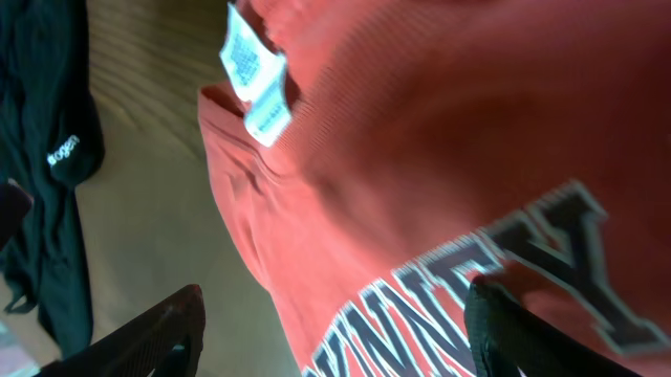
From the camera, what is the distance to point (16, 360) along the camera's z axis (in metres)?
0.51

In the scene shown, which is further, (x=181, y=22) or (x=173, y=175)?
(x=173, y=175)

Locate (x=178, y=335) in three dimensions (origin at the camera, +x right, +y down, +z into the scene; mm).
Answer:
(-36, 35, 80)

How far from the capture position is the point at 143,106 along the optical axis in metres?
0.28

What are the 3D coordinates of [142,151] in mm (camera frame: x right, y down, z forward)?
(-161, -30, 287)

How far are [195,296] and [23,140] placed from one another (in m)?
0.41

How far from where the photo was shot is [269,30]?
0.11 meters

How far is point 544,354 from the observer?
0.06 meters

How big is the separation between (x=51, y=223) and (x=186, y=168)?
0.777 feet

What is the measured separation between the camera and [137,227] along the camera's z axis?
1.021 ft

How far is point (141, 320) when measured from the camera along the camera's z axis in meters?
0.07

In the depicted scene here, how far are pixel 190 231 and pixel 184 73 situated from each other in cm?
12.2

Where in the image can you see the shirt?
(441, 157)

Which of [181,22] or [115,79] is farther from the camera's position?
[115,79]

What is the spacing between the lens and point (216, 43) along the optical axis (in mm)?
225

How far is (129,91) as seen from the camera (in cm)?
28.0

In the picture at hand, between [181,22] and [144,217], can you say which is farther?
[144,217]

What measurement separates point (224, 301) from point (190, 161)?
0.11 m
